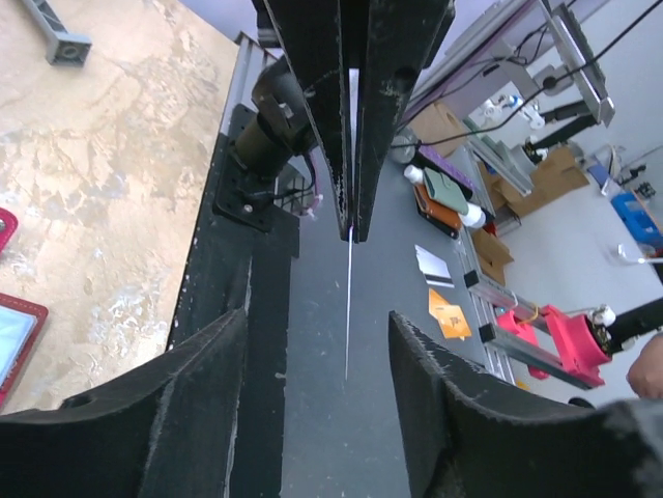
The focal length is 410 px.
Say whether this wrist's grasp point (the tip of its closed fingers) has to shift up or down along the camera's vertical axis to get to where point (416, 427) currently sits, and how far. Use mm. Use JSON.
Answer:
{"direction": "down", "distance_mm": 18}

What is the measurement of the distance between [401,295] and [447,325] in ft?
0.349

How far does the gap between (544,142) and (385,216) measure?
102.2 centimetres

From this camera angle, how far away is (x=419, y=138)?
2.756ft

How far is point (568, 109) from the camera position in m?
1.301

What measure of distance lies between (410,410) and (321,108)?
99 millimetres

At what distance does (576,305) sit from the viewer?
2.453 m

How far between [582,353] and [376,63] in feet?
2.999

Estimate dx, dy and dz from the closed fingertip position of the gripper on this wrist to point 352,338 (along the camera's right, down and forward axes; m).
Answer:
(0.025, 0.075, 0.320)

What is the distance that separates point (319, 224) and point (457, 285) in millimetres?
324

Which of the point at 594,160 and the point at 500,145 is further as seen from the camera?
the point at 594,160

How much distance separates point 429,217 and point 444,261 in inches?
3.58

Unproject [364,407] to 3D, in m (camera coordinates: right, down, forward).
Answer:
(0.028, 0.164, 0.427)

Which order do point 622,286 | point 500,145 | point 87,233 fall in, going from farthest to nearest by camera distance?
point 622,286 → point 500,145 → point 87,233

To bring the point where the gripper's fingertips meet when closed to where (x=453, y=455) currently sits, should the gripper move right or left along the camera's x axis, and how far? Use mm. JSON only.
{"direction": "right", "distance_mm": 28}

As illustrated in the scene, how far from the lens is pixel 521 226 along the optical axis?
284.1 centimetres

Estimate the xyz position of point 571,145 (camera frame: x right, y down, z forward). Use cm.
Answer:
(152.8, -69.8, 262.2)

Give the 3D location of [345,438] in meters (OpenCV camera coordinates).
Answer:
(0.007, 0.180, 0.390)

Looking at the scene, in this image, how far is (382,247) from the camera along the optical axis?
0.619 m

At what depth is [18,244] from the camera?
0.939 feet

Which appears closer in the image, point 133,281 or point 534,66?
point 133,281

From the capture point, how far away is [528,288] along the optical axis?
2.687 m

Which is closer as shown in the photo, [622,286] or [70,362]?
[70,362]

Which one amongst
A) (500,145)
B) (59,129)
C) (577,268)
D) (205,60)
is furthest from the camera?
(577,268)

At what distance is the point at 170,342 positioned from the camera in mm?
326

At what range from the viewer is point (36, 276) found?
0.285 meters

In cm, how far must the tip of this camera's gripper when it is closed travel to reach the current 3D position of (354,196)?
5.3
